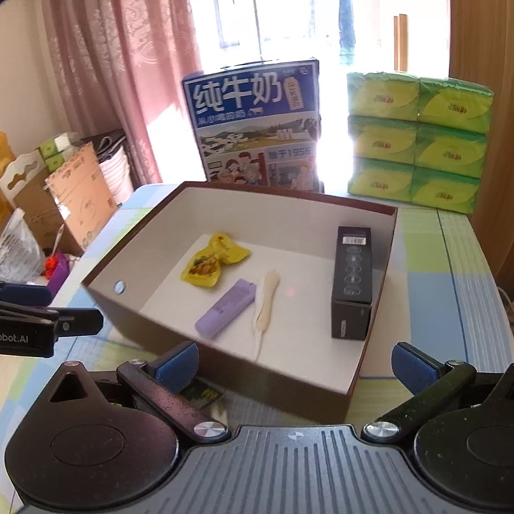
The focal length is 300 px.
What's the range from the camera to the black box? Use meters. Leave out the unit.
0.311
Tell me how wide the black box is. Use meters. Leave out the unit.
0.043
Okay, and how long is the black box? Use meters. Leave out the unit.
0.143
